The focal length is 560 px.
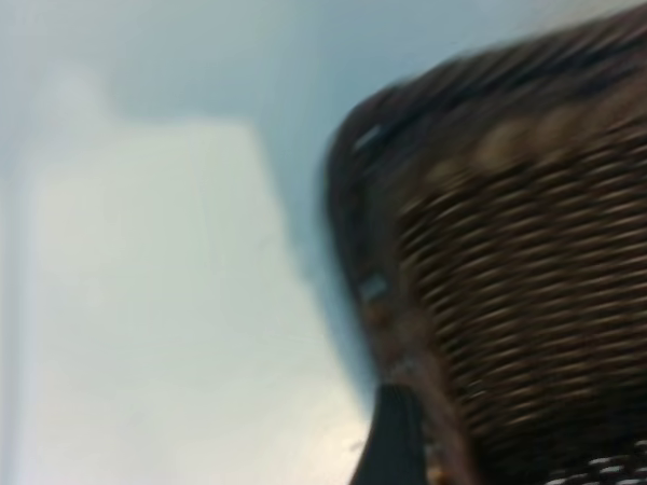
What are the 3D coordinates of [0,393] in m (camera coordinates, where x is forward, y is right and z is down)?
(0.281, -0.160, 0.075)

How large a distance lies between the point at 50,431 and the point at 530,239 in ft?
0.847

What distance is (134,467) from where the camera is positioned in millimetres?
290

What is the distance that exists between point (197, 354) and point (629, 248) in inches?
8.73

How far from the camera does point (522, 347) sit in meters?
0.282

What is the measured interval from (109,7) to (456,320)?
22.6cm

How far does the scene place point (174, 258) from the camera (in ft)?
0.913

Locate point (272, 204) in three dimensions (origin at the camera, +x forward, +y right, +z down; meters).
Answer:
(0.278, -0.026, -0.019)

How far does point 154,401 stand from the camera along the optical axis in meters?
0.287

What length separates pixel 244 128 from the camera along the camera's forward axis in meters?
0.272

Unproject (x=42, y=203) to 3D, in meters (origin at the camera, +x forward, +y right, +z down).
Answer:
(0.270, -0.134, -0.019)

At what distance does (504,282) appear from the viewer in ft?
0.915

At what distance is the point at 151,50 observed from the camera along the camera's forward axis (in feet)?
0.868

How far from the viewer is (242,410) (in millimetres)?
291

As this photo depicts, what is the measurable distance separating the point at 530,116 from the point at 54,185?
0.230m

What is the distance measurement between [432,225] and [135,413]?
7.01 inches

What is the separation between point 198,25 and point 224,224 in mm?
96

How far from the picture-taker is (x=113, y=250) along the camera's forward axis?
10.85 inches
